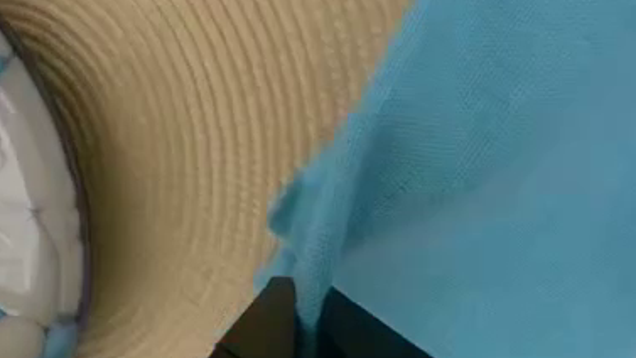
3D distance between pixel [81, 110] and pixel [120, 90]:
0.02m
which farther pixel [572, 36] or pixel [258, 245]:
pixel [258, 245]
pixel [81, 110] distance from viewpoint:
0.20m
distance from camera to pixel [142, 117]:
0.19m
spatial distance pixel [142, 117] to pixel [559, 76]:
0.13m
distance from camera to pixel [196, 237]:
0.20m
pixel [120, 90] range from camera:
0.19m
